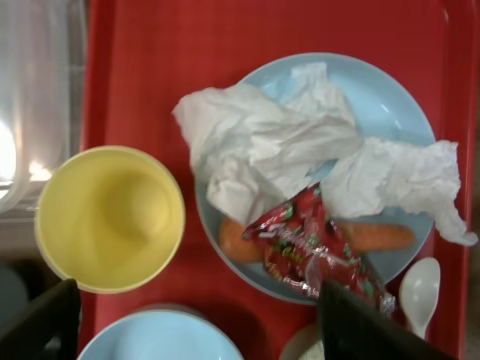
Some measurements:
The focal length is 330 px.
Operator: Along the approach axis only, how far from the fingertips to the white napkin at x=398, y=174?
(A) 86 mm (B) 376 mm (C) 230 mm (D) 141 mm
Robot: D
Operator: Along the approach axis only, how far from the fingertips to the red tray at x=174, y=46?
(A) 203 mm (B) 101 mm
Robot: A
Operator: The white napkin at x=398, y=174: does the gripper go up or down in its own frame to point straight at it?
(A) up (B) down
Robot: B
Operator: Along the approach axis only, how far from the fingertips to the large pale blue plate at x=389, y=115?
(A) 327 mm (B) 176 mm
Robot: B
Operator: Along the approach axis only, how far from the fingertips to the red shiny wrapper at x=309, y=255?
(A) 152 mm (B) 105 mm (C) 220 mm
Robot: B
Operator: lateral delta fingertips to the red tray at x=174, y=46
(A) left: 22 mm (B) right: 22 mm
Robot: A
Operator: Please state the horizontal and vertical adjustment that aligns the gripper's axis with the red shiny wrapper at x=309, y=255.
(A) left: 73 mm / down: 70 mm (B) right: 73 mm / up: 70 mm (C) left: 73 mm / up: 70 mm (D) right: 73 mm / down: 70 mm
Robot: D
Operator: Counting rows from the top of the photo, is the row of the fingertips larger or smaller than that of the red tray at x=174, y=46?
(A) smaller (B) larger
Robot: B
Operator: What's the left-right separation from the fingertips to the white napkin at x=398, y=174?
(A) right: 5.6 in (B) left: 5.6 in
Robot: A
